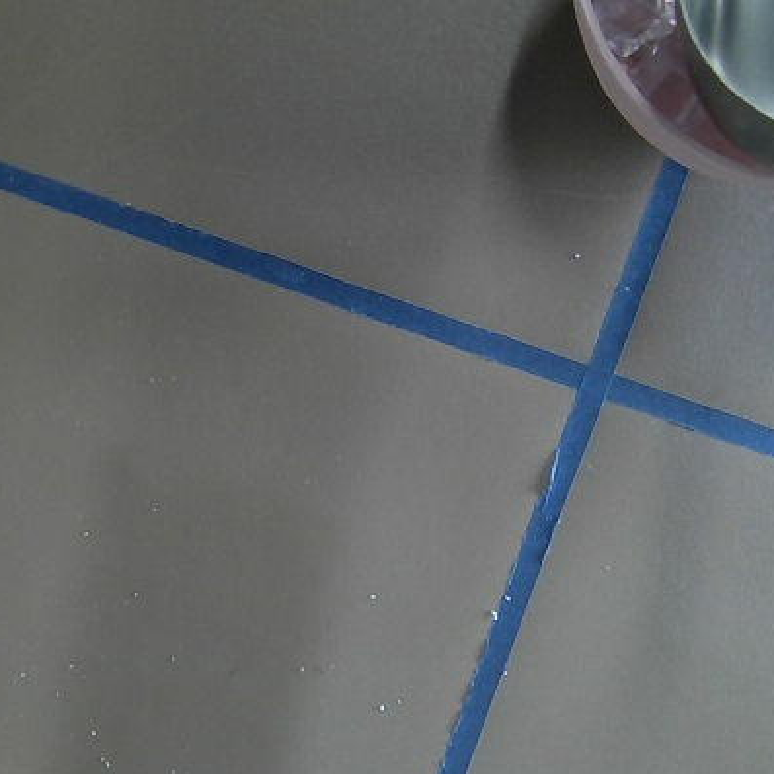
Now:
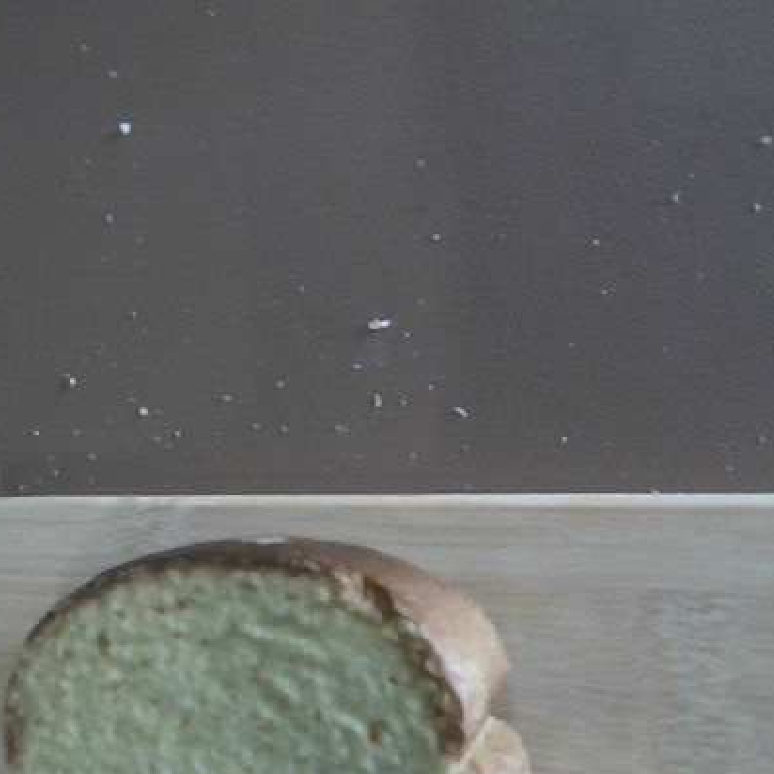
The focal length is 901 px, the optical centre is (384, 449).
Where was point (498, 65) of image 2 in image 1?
out of view
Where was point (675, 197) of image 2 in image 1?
[25, 671]
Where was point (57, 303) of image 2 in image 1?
out of view
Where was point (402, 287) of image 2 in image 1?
out of view
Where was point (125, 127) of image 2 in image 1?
out of view
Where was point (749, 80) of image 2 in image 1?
[76, 631]
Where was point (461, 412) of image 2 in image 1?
out of view
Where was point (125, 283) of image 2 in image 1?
out of view
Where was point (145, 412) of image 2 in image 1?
out of view
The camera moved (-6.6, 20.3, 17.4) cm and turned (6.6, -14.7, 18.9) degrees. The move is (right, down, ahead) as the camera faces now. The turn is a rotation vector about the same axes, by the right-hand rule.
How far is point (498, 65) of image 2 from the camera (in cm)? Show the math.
Match in image 1: out of view, so can't triangulate
Depth by eye ≈ 19.2 cm
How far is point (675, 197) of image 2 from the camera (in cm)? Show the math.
Match in image 1: (25, 671)
Lens distortion: small
With the camera's turn undone = (25, 671) rotated by (-6.6, 14.7, -18.9) degrees = (365, 835)
Parallax in y = 835 - 197 = 638 px
Pixels from centre = 835 - 449 = 386 px
Depth = (focal length × move down - pixels from centre × move ahead) / parallax = (901 × 20.3 - 386 × 17.4) / 638 = (18290.3 - 6716.4) / 638 = 11573.9 / 638 = 18.1 cm
